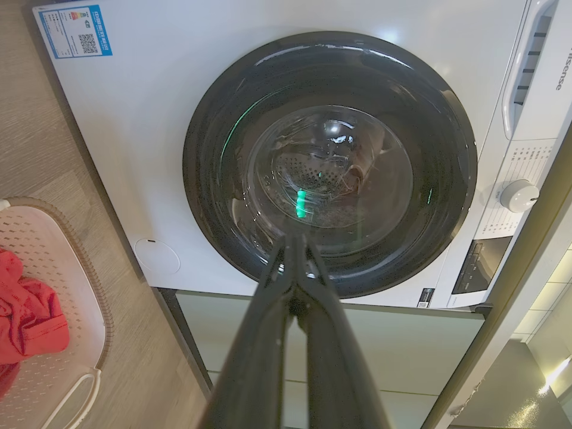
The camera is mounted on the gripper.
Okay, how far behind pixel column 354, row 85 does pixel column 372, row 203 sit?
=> It's 14 cm deeper.
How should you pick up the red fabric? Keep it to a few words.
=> Pinch a loose fold and lift gently.
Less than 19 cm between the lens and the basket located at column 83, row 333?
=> no
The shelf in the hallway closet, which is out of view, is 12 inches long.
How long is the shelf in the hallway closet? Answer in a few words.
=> 12 inches long.
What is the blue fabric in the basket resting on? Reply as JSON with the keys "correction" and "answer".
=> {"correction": "The fabric in the basket is red, not blue.", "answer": "It is resting inside the pale basket."}
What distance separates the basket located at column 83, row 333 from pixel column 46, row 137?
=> Estimated: 33 cm.
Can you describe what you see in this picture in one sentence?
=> My gripper is in front of a white front-loading washing machine with a dark round door, and a pale basket holding red fabric sits on the wood-look floor to the left.
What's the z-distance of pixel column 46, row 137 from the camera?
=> That's 51 cm.
